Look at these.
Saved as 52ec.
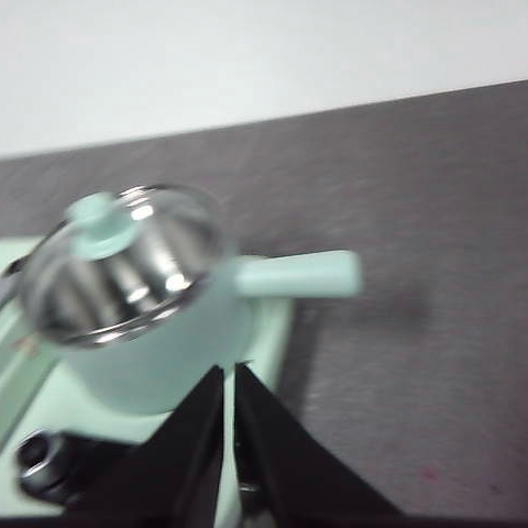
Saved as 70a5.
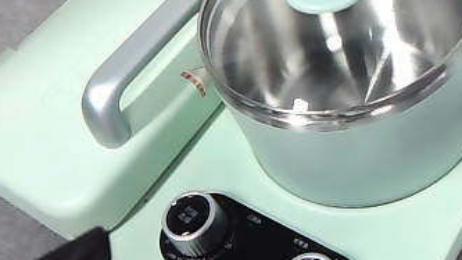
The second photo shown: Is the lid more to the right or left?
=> Right
